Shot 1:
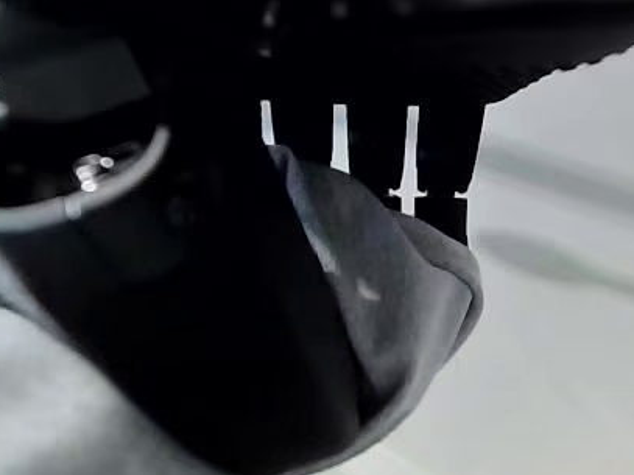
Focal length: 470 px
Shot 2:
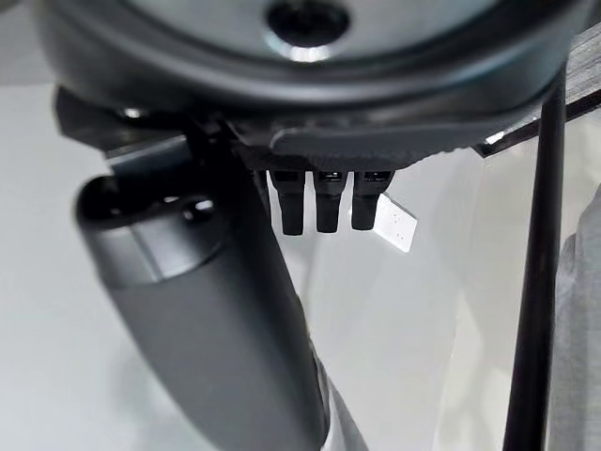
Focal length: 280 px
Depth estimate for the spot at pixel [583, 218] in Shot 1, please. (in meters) Roughly 0.314 meters.
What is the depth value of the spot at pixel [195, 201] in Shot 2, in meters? Roughly 0.063 meters.
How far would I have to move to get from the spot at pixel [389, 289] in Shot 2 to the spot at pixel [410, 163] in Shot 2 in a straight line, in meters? Roughly 0.560 meters.
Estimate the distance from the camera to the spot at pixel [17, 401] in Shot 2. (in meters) Roughly 0.335 meters.
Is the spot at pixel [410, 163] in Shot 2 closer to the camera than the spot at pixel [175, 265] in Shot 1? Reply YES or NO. NO.
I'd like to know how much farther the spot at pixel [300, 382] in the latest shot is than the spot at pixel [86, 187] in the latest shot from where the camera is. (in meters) Roughly 0.032 meters.
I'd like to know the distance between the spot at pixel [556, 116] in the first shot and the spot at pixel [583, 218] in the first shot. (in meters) Roughly 0.074 meters.
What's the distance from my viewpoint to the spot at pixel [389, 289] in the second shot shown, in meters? Roughly 0.611 meters.
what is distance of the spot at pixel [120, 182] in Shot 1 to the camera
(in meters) Roughly 0.060 meters.
